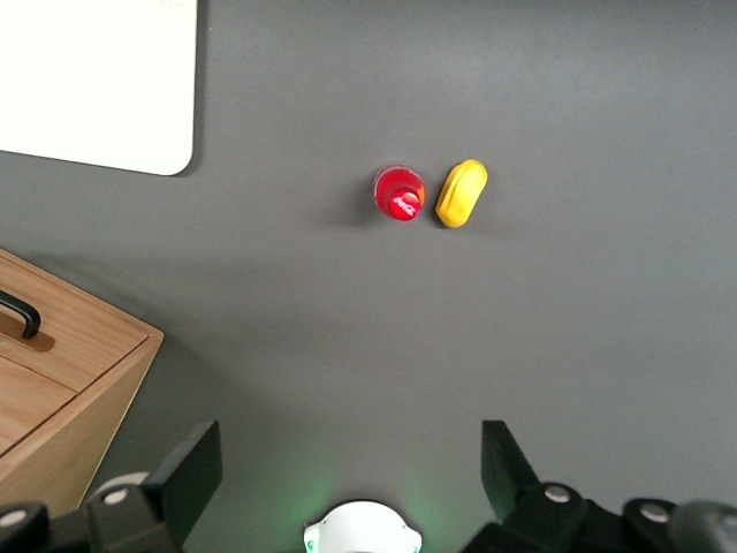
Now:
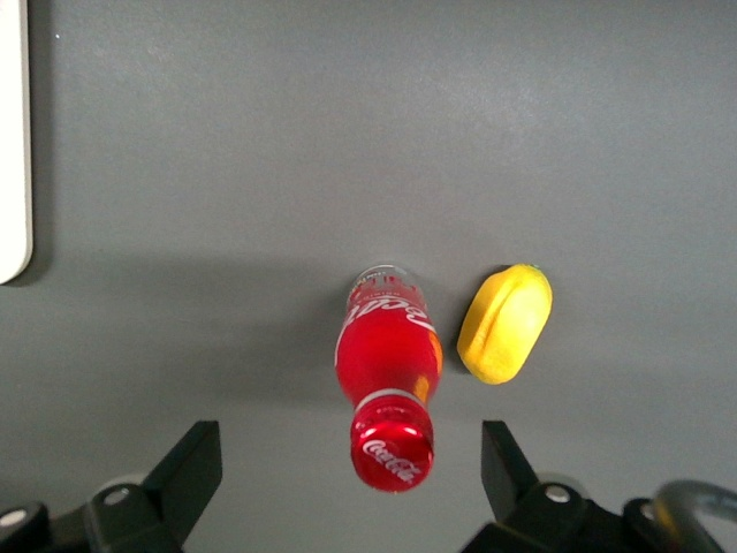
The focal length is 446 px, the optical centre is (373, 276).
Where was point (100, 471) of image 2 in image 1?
[224, 293]
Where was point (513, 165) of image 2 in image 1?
[467, 103]
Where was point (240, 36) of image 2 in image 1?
[313, 28]
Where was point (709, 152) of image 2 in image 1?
[577, 96]
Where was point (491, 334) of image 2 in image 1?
[453, 197]
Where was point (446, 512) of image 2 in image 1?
[429, 316]
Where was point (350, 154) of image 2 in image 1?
[375, 97]
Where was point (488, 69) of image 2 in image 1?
[453, 48]
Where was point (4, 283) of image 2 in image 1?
[173, 175]
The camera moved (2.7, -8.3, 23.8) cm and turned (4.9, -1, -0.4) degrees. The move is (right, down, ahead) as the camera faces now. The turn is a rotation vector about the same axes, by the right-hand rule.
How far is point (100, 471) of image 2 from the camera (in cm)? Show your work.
Same point in image 1: (224, 293)
Lens distortion: small
Without the rotation = (224, 293) rotated by (-4.9, 1, 0.4) degrees = (231, 330)
Parallax in y = 330 - 471 = -141 px
Pixels from centre = 330 - 276 = 54 px
Depth = (focal length * move down - pixels from centre * move ahead) / parallax = (446 * (-8.3) - 54 * 23.8) / (-141) = (-3701.8 - 1285.2) / (-141) = -4987 / (-141) = 35.4 cm
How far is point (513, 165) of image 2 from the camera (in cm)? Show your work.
Same point in image 1: (467, 103)
Lens distortion: small
Without the rotation = (467, 103) rotated by (-4.9, 1, 0.4) degrees = (473, 146)
Parallax in x = 473 - 513 = -40 px
Pixels from centre = 473 - 373 = 100 px
Depth = (focal length * move right - pixels from centre * move ahead) / parallax = (446 * 2.7 - 100 * 23.8) / (-40) = (1204.2 - 2380) / (-40) = -1175.8 / (-40) = 29.4 cm
